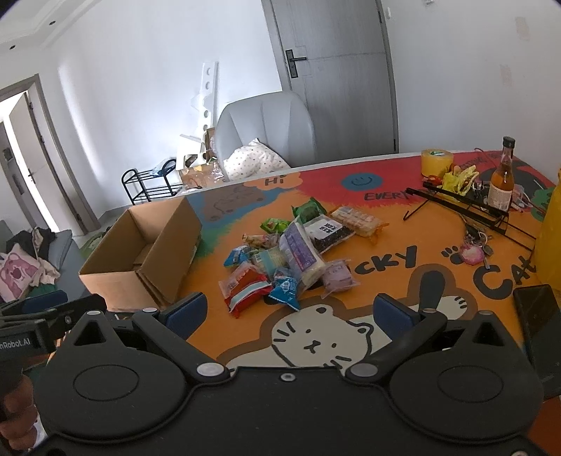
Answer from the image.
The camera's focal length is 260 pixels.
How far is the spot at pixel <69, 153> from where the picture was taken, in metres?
2.033 m.
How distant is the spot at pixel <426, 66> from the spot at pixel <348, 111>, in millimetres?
866 mm.
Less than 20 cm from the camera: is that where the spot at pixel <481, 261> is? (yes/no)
No.
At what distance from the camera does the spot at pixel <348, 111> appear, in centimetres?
190.4 cm.
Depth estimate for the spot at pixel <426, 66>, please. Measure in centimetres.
108.7 cm.
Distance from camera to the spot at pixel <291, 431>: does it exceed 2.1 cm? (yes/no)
Yes.
